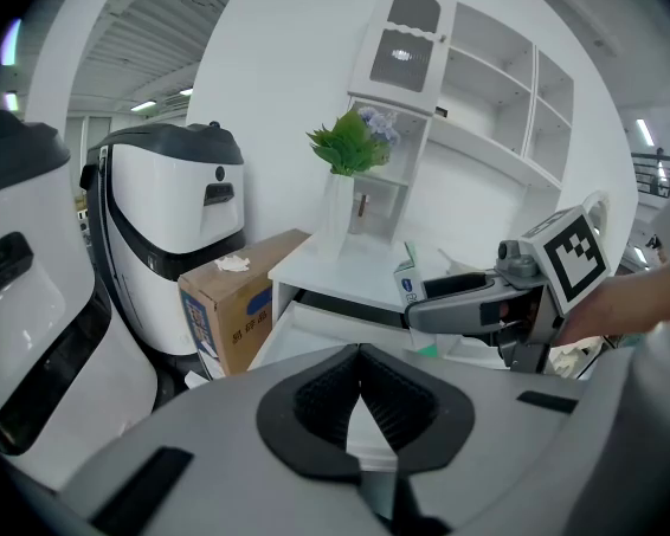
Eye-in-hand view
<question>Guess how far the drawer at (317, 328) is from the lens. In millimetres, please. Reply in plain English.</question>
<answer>The camera is separated from the drawer at (317, 328) by 479 millimetres.</answer>
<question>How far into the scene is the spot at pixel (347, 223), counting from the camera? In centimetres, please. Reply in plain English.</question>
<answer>The depth of the spot at pixel (347, 223) is 41.7 centimetres.</answer>
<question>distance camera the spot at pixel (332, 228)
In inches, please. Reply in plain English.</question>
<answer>The spot at pixel (332, 228) sits 16.1 inches from the camera.</answer>
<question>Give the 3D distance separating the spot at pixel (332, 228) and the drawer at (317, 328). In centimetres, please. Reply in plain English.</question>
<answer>The estimated distance from the drawer at (317, 328) to the spot at pixel (332, 228) is 26.9 centimetres.</answer>
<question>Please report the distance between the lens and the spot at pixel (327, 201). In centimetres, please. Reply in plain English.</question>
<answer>The spot at pixel (327, 201) sits 39.0 centimetres from the camera.</answer>
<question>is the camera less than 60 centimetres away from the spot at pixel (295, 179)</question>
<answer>Nope</answer>
